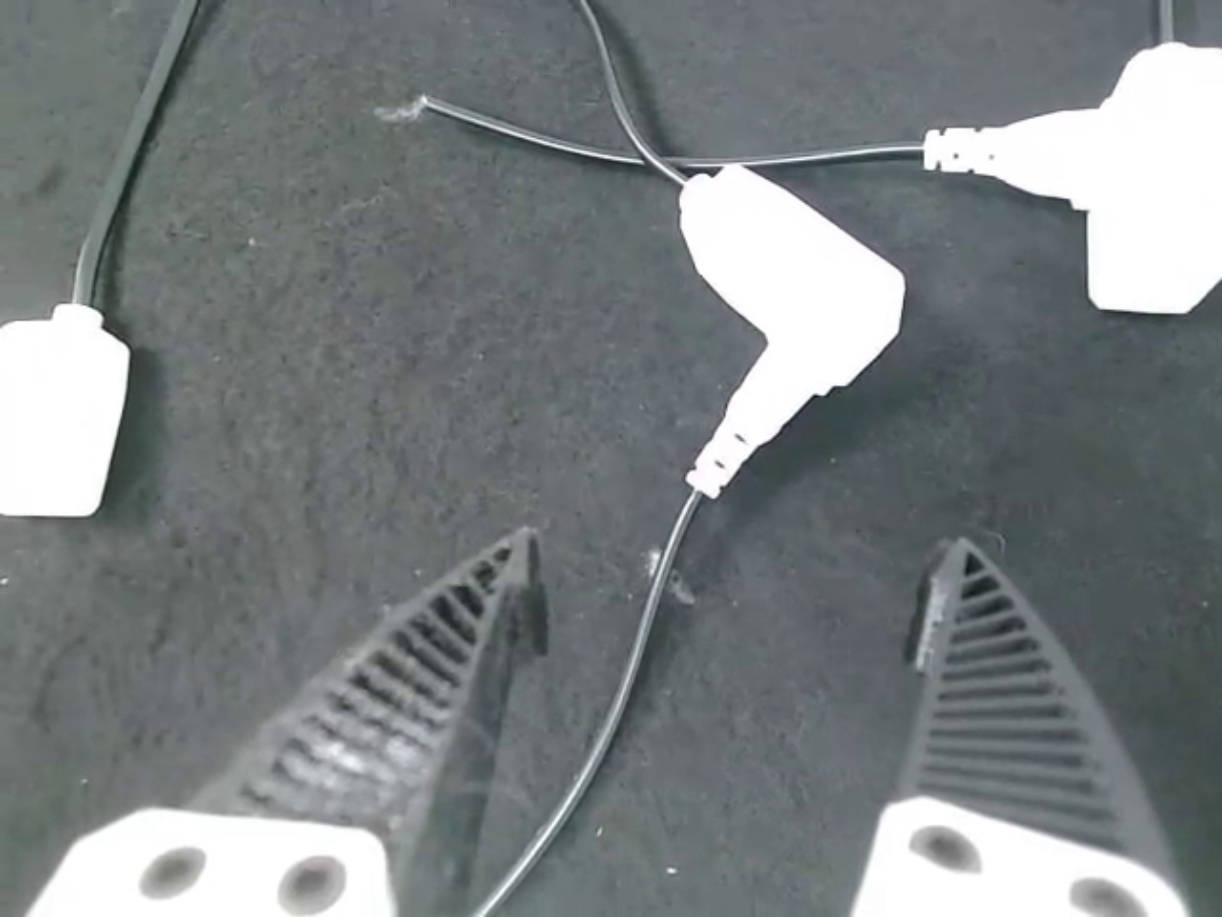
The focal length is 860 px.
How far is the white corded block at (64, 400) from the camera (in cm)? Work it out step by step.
Real size ≈ 6.0 cm
Endpoints: (64, 304), (64, 516)
Size in pixels = 516 − 304 = 212 px
Distance = focal length × real size ÷ size in pixels = 860 × 6.0 ÷ 212 = 24.3 cm
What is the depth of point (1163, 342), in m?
0.190
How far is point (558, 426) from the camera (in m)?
0.212
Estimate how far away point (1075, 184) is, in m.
0.189
